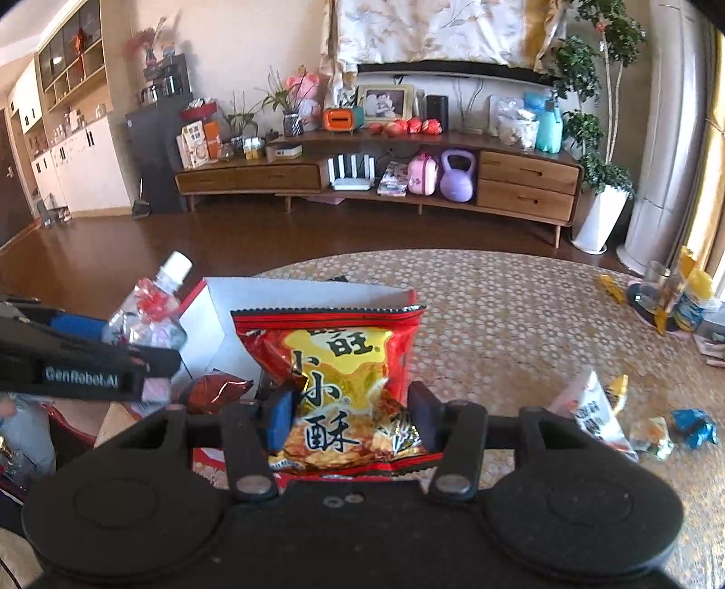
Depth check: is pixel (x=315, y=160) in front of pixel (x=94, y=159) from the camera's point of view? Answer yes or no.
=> yes
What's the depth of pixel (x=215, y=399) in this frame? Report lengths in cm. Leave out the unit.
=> 34
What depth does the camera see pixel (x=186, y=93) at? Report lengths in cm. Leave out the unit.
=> 189
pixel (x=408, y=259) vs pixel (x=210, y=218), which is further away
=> pixel (x=210, y=218)
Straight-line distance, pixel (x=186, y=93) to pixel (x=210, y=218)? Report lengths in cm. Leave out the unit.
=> 103
